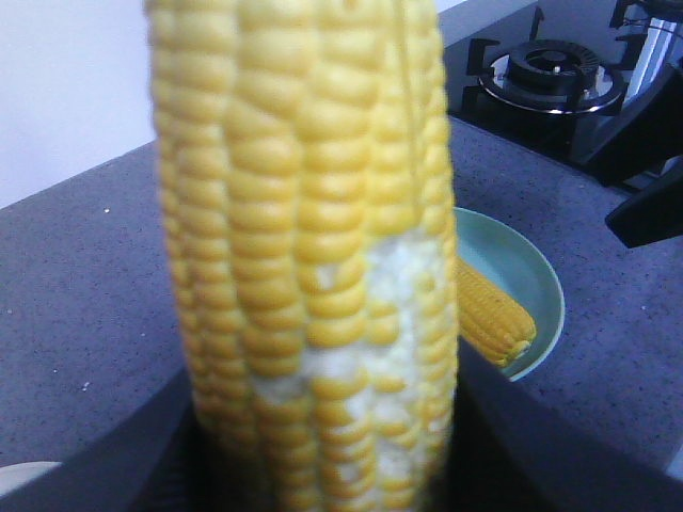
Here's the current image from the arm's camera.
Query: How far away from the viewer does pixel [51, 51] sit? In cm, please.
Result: 52.1
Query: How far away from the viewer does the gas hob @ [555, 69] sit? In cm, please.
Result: 68.2
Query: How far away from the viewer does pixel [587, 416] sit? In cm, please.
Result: 36.5
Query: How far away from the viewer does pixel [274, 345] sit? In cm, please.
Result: 7.7
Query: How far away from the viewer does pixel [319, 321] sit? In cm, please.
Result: 7.5
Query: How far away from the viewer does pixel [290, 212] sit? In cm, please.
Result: 7.1
